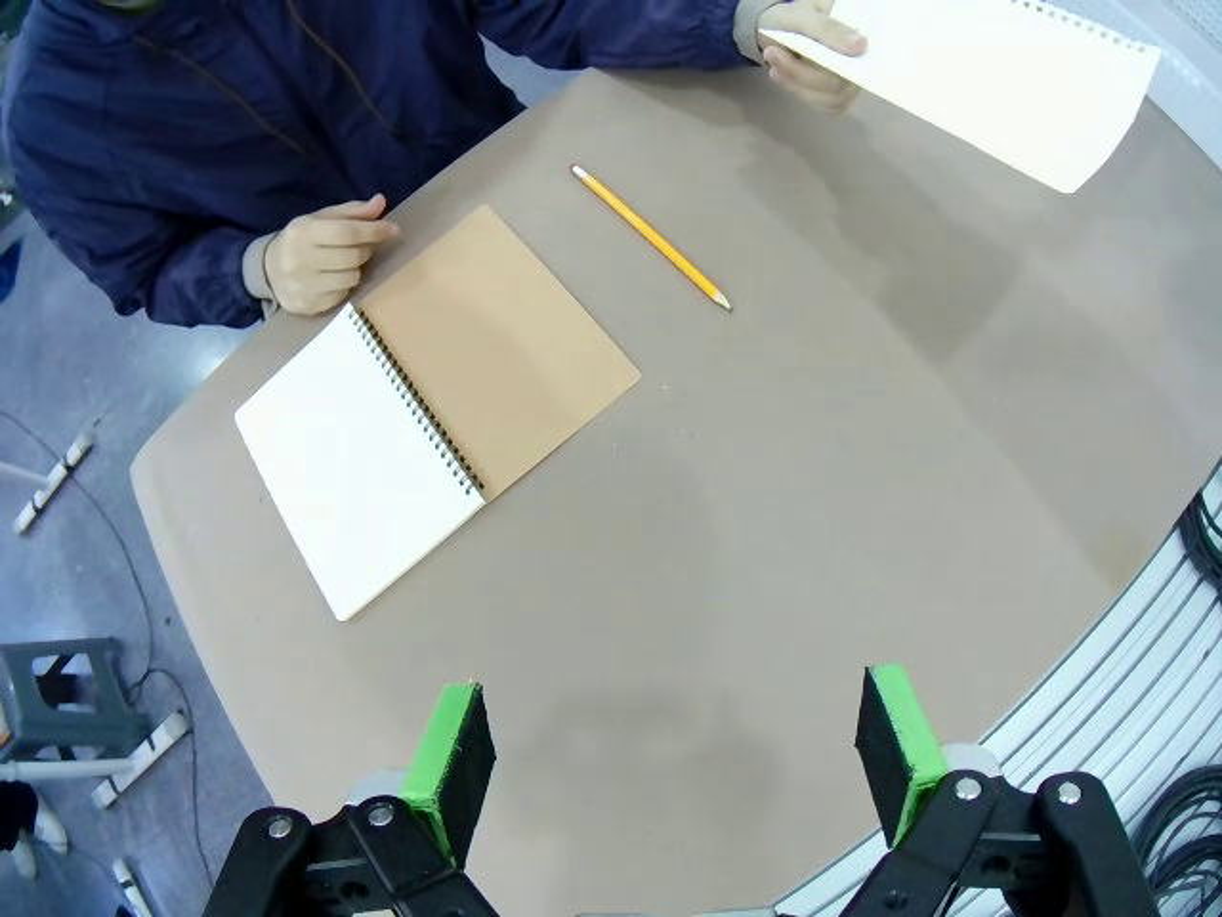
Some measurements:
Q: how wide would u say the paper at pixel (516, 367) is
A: About 12.8 centimetres
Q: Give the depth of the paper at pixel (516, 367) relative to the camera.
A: About 48.6 centimetres
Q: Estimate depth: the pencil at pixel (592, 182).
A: About 50.5 centimetres
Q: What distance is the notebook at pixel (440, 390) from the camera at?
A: About 49.5 centimetres
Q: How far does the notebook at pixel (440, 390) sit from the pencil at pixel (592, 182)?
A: About 19.8 centimetres
